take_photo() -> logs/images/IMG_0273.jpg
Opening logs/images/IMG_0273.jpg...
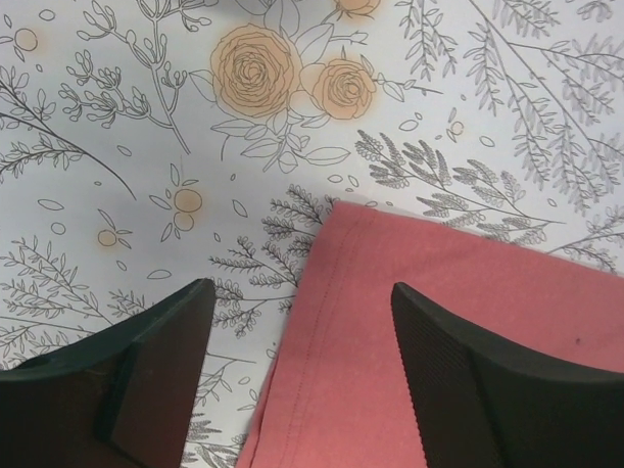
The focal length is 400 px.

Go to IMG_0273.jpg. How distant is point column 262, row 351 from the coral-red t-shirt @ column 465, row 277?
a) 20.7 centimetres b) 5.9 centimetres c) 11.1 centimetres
c
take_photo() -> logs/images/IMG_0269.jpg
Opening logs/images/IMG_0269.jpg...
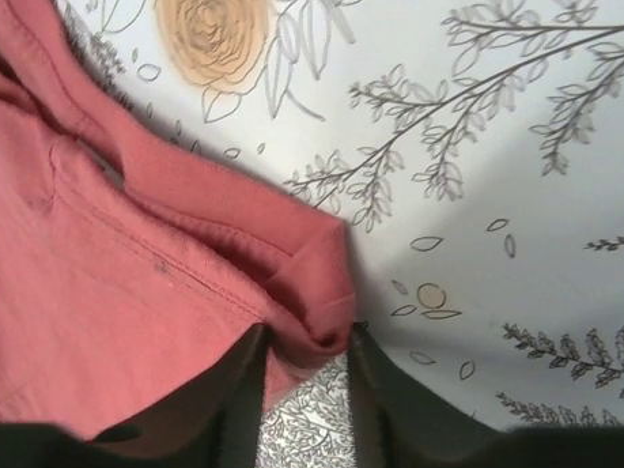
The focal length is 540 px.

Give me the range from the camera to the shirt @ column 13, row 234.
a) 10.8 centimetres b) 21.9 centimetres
b
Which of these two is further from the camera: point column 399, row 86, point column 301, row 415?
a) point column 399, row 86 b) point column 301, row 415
b
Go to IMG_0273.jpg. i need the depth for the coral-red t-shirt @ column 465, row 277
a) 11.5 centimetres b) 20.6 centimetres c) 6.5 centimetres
b
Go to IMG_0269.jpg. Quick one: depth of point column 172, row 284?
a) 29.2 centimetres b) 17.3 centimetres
b
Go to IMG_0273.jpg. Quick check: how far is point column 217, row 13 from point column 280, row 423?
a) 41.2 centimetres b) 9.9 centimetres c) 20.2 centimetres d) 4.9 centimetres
c
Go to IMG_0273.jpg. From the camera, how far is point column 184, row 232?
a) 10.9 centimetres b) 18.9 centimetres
b
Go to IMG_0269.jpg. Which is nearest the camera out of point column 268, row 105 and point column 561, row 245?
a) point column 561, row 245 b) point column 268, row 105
a
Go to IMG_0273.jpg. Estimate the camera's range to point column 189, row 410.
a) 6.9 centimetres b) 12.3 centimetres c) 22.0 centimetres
b
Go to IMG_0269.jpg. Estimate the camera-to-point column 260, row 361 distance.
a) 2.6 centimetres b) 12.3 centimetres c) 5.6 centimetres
b
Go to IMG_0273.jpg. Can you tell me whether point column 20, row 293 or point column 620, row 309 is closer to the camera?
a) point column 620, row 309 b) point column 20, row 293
b
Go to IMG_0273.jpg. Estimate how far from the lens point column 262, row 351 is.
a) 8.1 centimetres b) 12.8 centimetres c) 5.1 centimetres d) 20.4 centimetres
d
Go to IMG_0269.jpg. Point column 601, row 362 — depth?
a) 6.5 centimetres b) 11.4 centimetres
b
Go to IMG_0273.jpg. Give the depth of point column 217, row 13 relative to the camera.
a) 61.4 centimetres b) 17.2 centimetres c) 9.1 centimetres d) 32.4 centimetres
b
